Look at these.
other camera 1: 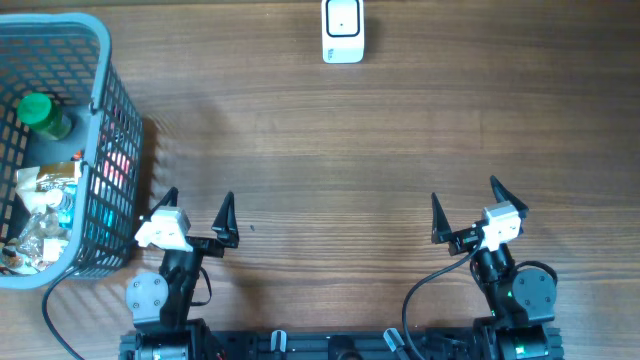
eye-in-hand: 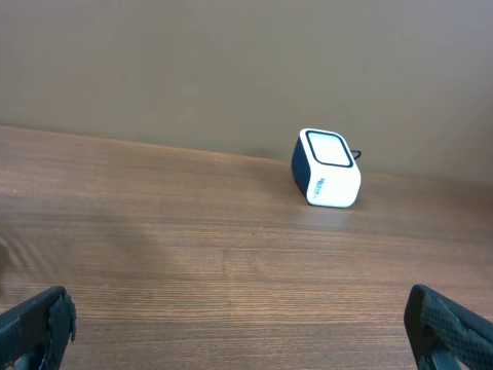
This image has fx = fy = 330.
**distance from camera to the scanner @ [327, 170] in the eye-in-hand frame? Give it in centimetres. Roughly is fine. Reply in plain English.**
I'd estimate 52cm.

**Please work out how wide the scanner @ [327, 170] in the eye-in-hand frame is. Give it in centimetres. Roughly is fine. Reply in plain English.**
11cm

